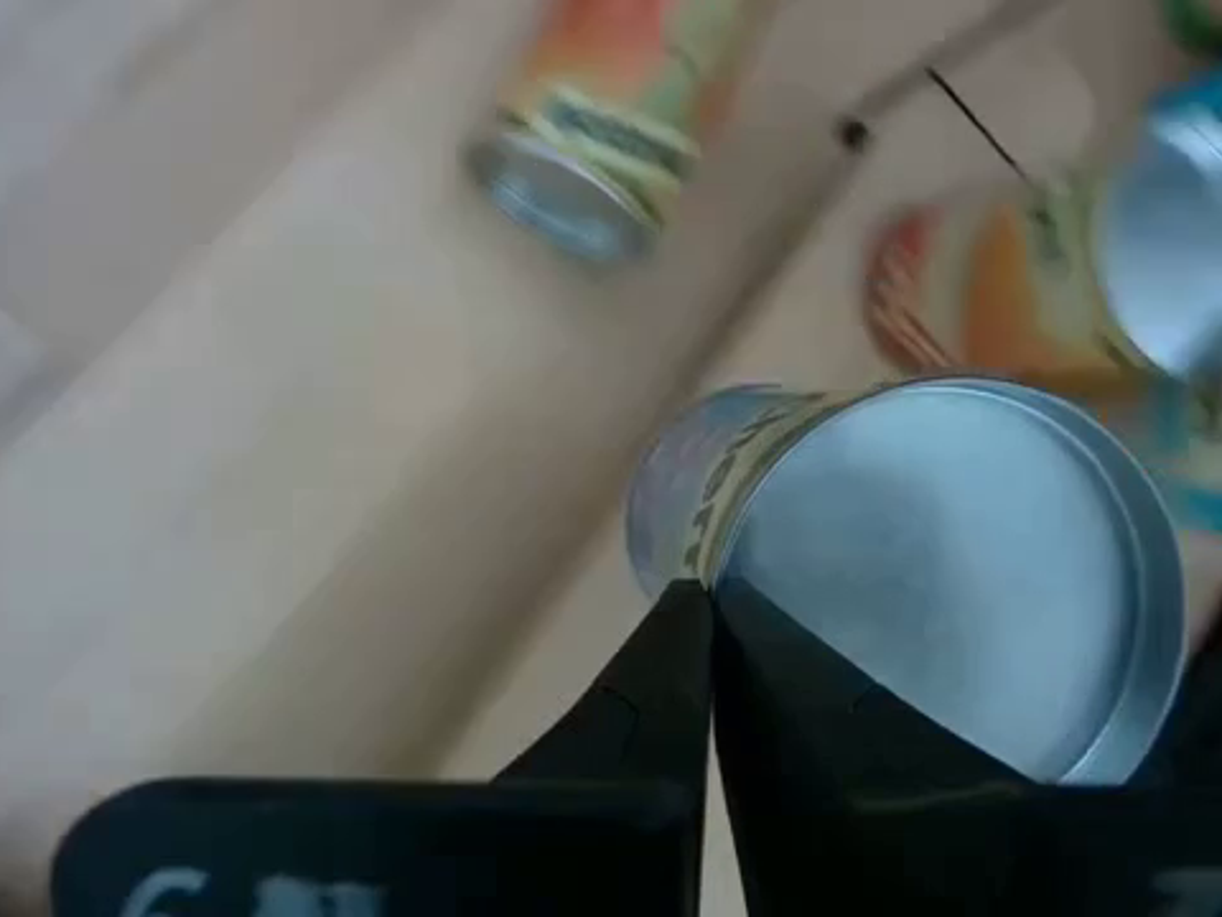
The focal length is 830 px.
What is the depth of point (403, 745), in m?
0.291
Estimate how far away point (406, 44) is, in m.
0.278
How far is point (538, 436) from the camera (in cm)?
30.3
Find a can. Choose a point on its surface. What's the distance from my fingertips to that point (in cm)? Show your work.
Where the fingertips would meet: pixel (702, 610), depth ≈ 11.0 cm
Can: pixel (614, 103), depth ≈ 23.8 cm
Ahead = object depth − fingertip depth = 23.8 − 11.0 = 12.8 cm
Right of the fingertips ≈ -1.3 cm
Down from the fingertips ≈ -12.4 cm
Total distance = √(ahead² + right² + down²) = √(12.8² + (-1.3)² + (-12.4)²) = 17.9 cm
